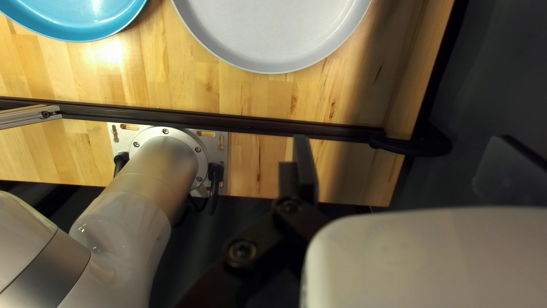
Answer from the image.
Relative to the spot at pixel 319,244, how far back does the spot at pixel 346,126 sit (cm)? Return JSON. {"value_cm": 38.6}
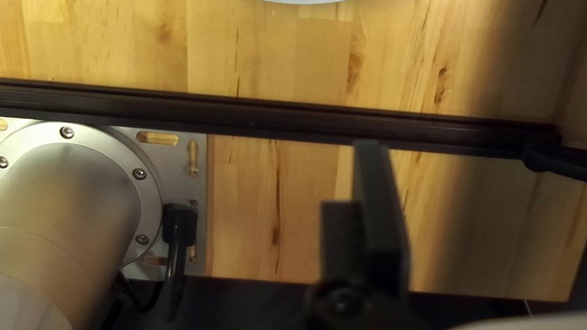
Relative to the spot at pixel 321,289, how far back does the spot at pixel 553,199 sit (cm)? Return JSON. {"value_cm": 37.7}
